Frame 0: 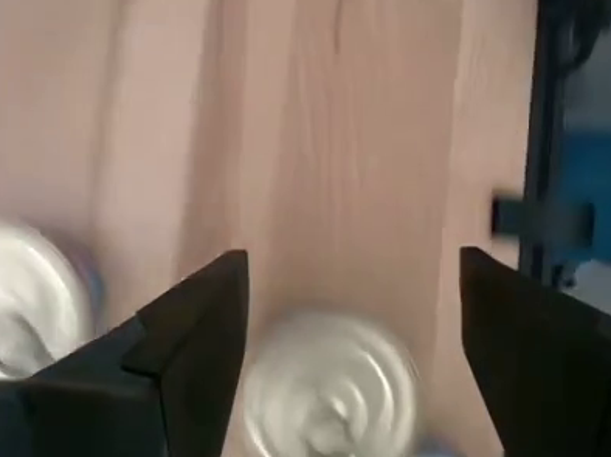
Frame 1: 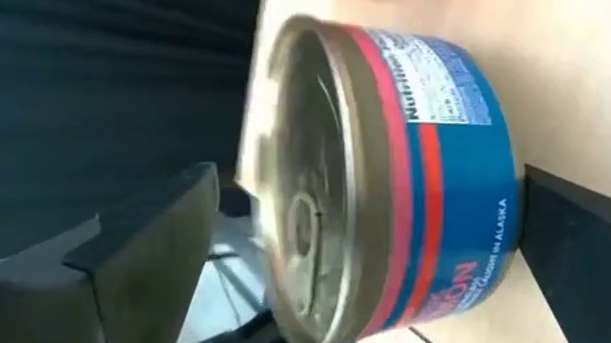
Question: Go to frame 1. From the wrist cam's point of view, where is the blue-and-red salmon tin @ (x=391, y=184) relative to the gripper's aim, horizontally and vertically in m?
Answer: right: 0.003, then up: 0.016

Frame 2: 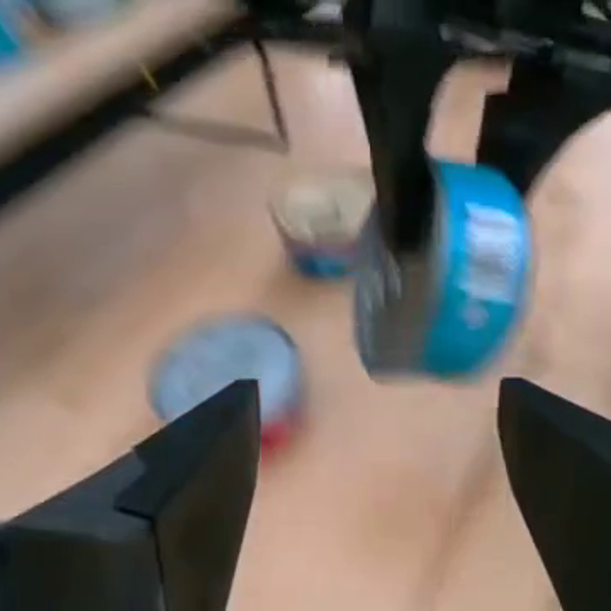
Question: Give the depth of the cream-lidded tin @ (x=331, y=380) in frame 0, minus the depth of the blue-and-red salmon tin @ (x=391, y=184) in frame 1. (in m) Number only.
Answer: 0.139

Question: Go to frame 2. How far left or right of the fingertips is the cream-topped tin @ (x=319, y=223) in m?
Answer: left: 0.011

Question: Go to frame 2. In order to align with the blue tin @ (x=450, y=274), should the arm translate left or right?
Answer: right

